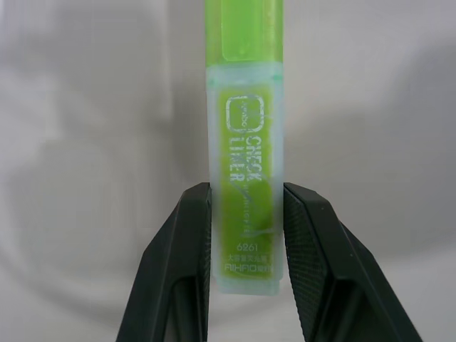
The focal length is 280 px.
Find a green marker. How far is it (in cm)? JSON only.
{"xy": [244, 28], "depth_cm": 8.2}
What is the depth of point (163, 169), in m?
0.127
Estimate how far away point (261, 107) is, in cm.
8.5
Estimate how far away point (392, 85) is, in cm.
11.3
